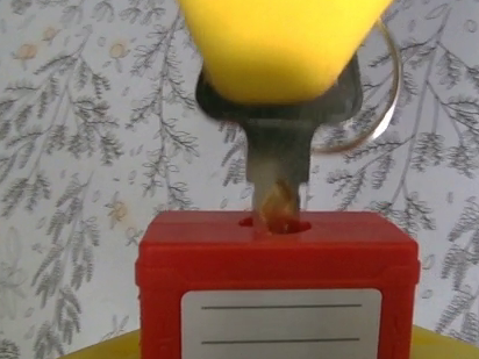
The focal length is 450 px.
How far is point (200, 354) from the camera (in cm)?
6.2
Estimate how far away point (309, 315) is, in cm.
6.2
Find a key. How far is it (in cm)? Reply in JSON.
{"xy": [278, 131], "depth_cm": 6.5}
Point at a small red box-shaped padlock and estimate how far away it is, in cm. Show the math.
Location: (276, 337)
Endpoints: (141, 334), (410, 334)
Size in the image = 410 - 141 = 269 px
True size: about 3.8 cm
Depth = focal length * true size / size in the image = 450 * 3.8 / 269 = 6.4 cm
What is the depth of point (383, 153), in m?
0.207
